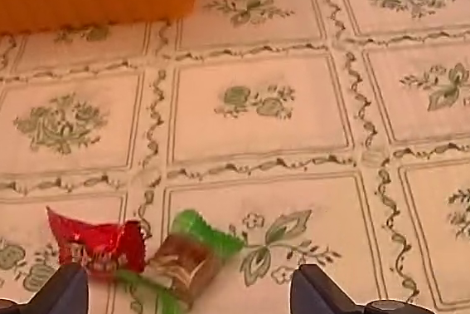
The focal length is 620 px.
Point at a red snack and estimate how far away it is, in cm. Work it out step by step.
Location: (105, 249)
Opposite edges: (57, 240), (145, 252)
Span in the image = √((145 - 57)² + (252 - 240)²) = 89 px
Actual span ≈ 3.4 cm
Depth = focal length × actual span / span in the image = 620 × 3.4 / 89 = 23.7 cm
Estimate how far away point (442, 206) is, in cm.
23.9
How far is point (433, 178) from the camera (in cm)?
25.1
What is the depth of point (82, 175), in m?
0.29
